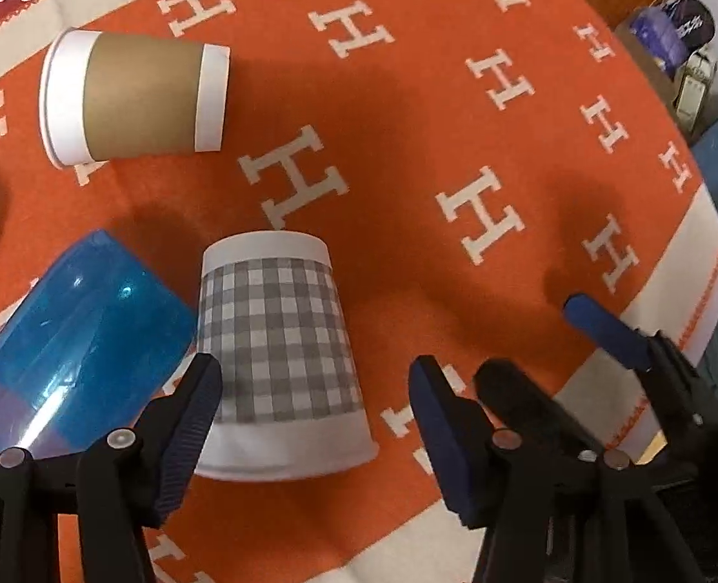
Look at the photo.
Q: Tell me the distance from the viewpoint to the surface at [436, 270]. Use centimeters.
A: Roughly 21 cm.
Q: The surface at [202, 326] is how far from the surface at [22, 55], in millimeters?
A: I'd say 256 mm.
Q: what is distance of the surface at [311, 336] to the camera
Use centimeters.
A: Estimated at 13 cm.
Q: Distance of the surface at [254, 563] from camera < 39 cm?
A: yes
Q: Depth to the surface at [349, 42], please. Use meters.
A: The depth is 0.22 m.
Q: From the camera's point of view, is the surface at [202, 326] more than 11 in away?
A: no
